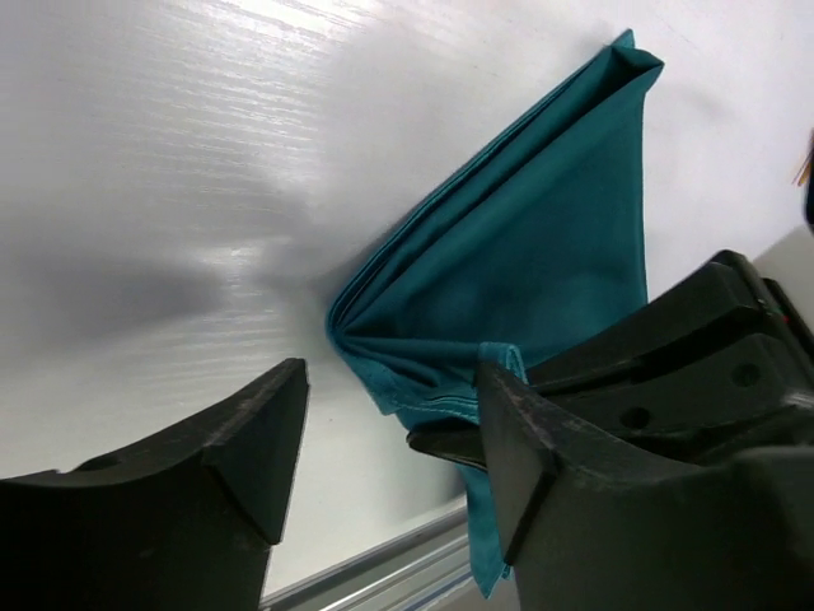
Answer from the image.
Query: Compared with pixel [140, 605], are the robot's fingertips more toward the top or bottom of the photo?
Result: top
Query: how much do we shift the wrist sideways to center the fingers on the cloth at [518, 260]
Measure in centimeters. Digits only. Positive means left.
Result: -6
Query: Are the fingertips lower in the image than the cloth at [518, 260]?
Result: yes
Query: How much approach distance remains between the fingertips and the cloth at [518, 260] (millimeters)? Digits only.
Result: 94
